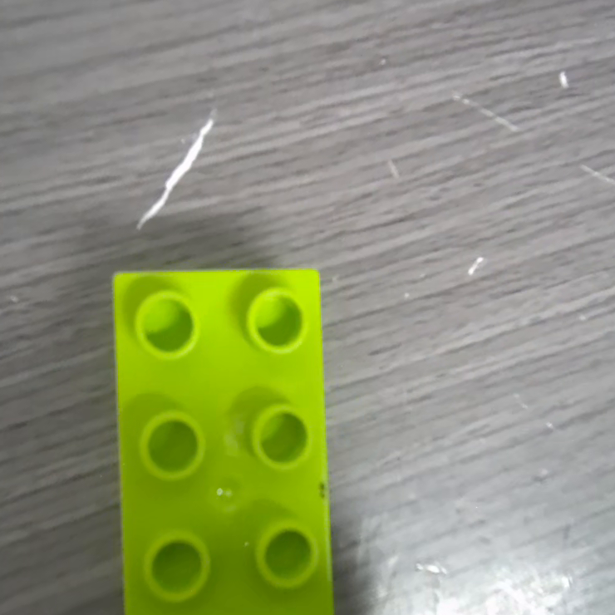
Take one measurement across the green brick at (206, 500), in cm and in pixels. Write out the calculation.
Physical size ≈ 2.9 cm
Edges: (121, 504), (326, 496)
Size in the image = √((326 - 121)² + (504 - 496)²) = 205 px
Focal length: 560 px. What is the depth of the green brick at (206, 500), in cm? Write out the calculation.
Depth = focal length × physical size / size in the image = 560 × 2.9 / 205 = 7.9 cm
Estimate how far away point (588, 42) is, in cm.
11.7
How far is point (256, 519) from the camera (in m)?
0.078
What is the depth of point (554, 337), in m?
0.114
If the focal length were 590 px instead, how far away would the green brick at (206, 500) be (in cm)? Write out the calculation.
Depth = focal length × physical size / size in the image = 590 × 2.9 / 205 = 8.3 cm
